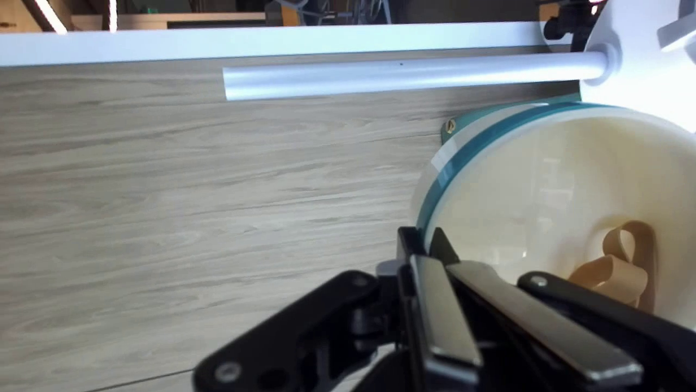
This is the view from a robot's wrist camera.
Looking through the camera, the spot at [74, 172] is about 123cm away.
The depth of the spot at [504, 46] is 165cm.
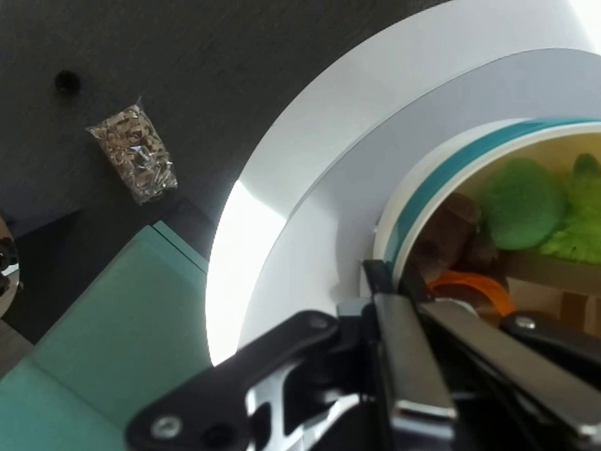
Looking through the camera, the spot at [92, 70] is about 138cm away.
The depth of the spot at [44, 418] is 109cm.
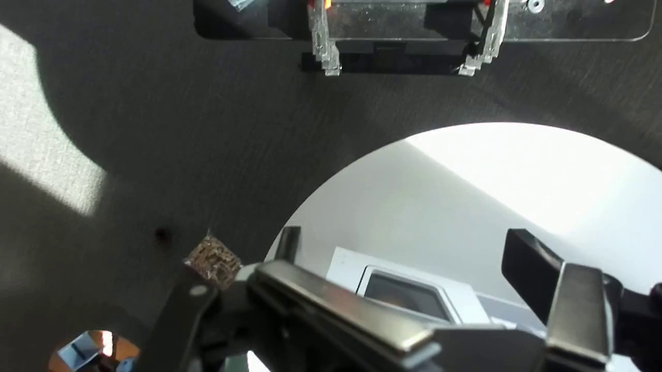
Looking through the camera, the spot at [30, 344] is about 186cm away.
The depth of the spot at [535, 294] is 13cm.
